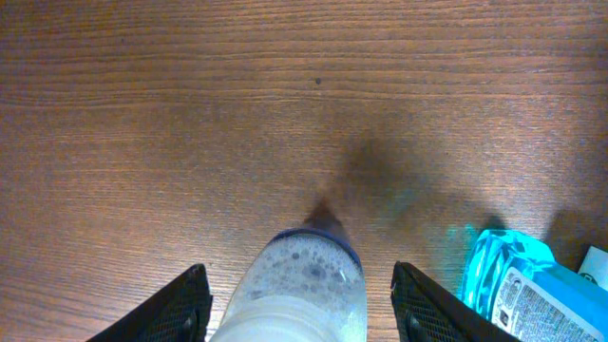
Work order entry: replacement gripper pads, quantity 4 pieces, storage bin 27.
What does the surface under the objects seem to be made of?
It seems to be made of wood, or something with a wood-grain finish.
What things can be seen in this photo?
There is a bottle-like object with a pale rounded top, a shiny turquoise package with a white label, part of a white object at the right edge, and two dark gripper fingers, all over a wooden surface.
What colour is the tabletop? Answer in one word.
Brown
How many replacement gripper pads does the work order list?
The work order lists 4 pieces.
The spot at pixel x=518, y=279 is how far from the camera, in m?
approximately 0.139 m
